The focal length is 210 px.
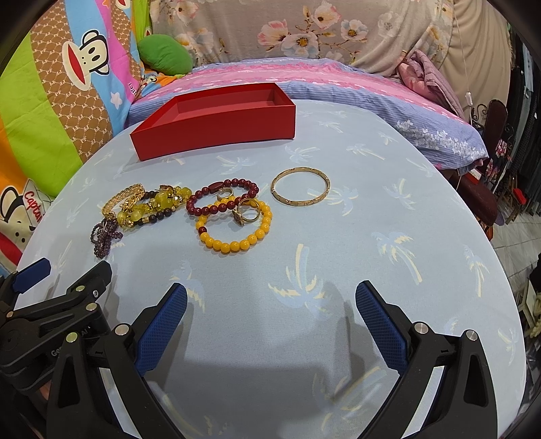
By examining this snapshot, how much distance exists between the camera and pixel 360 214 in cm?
17.8

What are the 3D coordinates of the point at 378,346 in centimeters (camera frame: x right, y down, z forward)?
(5.1, 5.7, 7.9)

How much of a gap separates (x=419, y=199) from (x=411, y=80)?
112.8 cm

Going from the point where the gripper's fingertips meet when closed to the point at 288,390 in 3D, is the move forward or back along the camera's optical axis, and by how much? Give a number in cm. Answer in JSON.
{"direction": "back", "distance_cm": 3.8}

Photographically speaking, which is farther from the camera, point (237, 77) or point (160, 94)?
point (237, 77)

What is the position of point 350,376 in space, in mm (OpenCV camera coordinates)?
(46, 88, 94)

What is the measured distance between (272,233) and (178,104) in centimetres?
44.4

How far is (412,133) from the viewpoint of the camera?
1.512ft

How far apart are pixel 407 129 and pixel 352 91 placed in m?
0.191

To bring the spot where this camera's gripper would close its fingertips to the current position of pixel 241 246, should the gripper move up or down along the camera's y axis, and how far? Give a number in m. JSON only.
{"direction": "up", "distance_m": 0.022}

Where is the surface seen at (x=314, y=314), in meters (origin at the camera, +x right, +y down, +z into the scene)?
(0.028, 0.055, 0.123)

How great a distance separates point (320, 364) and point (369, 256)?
8.9cm

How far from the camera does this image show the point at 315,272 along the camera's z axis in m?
0.143

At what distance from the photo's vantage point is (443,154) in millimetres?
448

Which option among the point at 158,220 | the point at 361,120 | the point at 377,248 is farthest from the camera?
the point at 361,120

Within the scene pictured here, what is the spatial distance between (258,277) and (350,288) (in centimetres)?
6.4

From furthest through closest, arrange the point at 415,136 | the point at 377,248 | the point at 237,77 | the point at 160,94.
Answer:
the point at 237,77 > the point at 160,94 > the point at 415,136 > the point at 377,248

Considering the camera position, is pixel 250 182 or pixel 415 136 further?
pixel 415 136

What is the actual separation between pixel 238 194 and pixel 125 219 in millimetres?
120

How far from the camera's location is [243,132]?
266 mm

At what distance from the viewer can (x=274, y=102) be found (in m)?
0.411

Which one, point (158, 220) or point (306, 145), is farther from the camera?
point (306, 145)

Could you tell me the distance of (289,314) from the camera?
12.4 centimetres

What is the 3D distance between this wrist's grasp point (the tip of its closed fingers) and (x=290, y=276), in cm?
1.8

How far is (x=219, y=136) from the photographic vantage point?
0.267 m

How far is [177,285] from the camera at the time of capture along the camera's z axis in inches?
4.08

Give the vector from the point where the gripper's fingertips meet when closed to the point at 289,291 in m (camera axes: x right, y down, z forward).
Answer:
(0.011, 0.006, 0.005)
